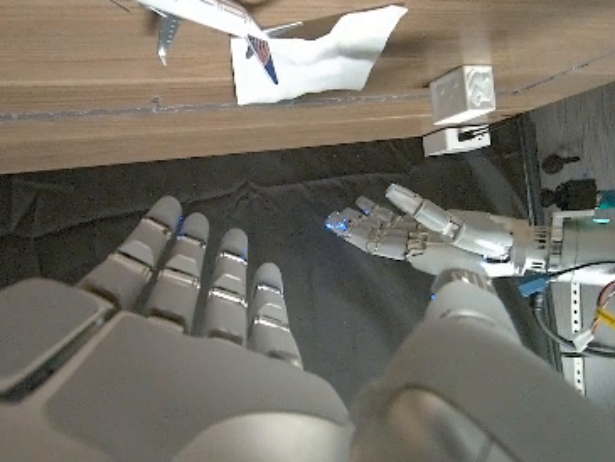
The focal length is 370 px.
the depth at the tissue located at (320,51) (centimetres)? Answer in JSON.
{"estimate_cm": 37.1}

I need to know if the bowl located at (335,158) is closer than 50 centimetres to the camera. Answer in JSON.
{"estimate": null}

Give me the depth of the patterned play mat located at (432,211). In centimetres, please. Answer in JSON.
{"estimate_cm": null}

